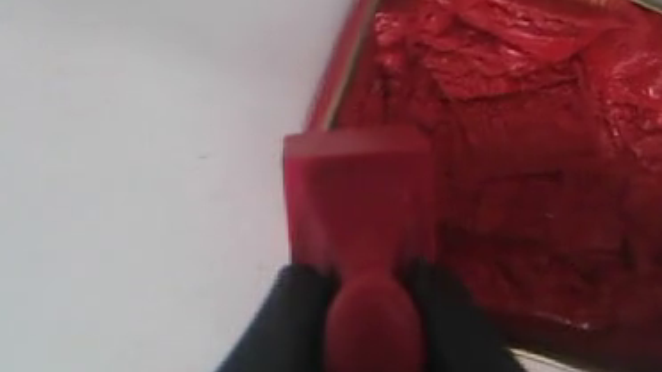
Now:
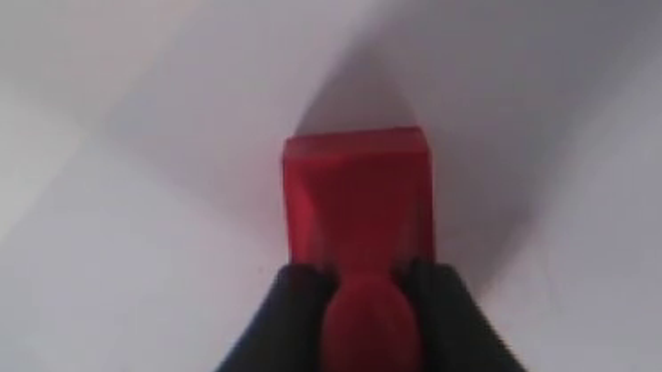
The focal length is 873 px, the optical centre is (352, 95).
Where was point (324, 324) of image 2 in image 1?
on the gripper
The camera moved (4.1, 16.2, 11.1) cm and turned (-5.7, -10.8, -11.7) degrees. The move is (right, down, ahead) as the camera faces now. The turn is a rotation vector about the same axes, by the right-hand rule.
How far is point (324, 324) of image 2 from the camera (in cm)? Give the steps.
In image 1: it moves with the camera, so can't triangulate
Depth by eye: about 9.6 cm
